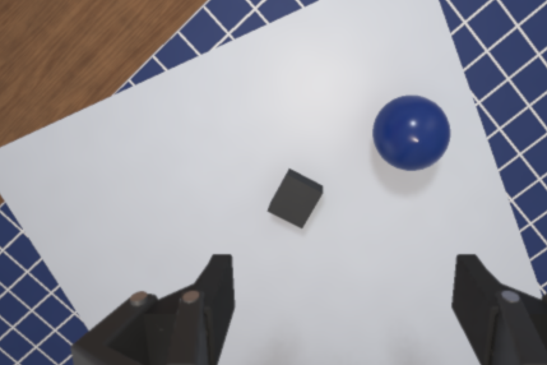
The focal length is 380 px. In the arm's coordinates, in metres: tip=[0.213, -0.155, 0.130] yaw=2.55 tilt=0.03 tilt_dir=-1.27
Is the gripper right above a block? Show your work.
Block: pixel (295, 198)
Where the gripper would land: (333, 148)
Gap right in the picture ≈ -0.030 m
Gap up in the picture ≈ -0.037 m
Picture right, in the arm's axes = (cos(yaw), sin(yaw)) = (cos(2.55), sin(2.55)) = (-0.830, 0.558)
Picture up, in the arm's axes = (-sin(yaw), cos(yaw)) = (-0.558, -0.830)
Move = gap right × picture right + gap up × picture up = -0.030 × (-0.830, 0.558) + (-0.037) × (-0.558, -0.830) = (0.046, 0.014) m
New position = tip + move = (0.213, -0.155) + (0.046, 0.014) = (0.259, -0.141) m
Distance to move = √(0.046² + 0.014²) = 0.048 m
Lined up (within 0.02 m)? 0.048 ≥ 0.02, so no
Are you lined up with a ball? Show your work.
Ball: pixel (411, 133)
Where the gripper would land: (333, 148)
Gap right in the picture ≈ 0.051 m
Gap up in the picture ≈ 0.026 m
Picture right, in the arm's axes = (cos(yaw), sin(yaw)) = (cos(2.55), sin(2.55)) = (-0.830, 0.558)
Picture up, in the arm's axes = (-sin(yaw), cos(yaw)) = (-0.558, -0.830)
Move = gap right × picture right + gap up × picture up = 0.051 × (-0.830, 0.558) + 0.026 × (-0.558, -0.830) = (-0.057, 0.007) m
New position = tip + move = (0.213, -0.155) + (-0.057, 0.007) = (0.156, -0.148) m
Distance to move = √((-0.057)² + 0.007²) = 0.057 m
Lined up (within 0.02 m)? 0.057 ≥ 0.02, so no
